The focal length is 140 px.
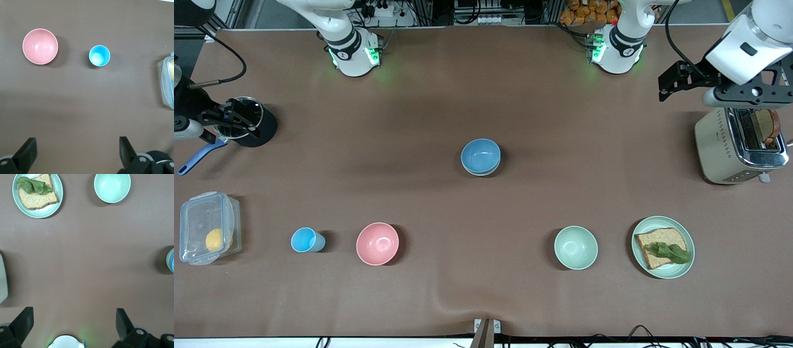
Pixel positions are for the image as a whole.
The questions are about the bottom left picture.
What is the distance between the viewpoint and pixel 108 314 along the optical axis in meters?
0.695

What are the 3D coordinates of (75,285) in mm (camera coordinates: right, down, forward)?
(-52, 117, 660)

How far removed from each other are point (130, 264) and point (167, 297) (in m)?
0.247

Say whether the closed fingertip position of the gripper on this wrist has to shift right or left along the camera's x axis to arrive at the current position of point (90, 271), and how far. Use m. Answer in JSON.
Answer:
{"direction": "right", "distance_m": 0.031}

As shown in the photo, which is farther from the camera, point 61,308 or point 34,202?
point 61,308

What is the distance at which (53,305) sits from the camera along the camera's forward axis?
680mm

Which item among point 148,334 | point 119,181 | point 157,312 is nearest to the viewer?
point 148,334

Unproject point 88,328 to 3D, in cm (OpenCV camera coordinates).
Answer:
(1.0, 34.7, 71.1)

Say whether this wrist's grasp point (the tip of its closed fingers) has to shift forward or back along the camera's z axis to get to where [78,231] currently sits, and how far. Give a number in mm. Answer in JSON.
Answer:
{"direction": "forward", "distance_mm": 443}

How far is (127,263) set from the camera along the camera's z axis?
0.641 meters

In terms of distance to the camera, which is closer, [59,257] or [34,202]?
[34,202]

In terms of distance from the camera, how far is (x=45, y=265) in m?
0.636

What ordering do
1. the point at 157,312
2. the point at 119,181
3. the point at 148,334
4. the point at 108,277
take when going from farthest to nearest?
1. the point at 157,312
2. the point at 108,277
3. the point at 119,181
4. the point at 148,334

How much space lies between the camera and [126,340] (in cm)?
9.5

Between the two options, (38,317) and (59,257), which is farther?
(38,317)

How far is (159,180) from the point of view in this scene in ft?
1.870

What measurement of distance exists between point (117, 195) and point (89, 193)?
116 millimetres

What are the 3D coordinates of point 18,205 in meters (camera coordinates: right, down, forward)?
(-0.275, -0.222, 0.557)

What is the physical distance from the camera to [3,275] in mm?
602

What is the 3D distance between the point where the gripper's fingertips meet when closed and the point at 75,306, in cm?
54.4

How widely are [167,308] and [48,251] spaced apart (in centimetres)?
63.6

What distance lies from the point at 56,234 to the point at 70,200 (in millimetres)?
151

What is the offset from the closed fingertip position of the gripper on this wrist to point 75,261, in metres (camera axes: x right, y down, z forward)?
(-0.036, -0.060, 0.471)

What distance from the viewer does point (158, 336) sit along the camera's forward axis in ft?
2.382

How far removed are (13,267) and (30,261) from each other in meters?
0.088

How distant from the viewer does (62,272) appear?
645mm

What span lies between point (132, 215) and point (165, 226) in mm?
156
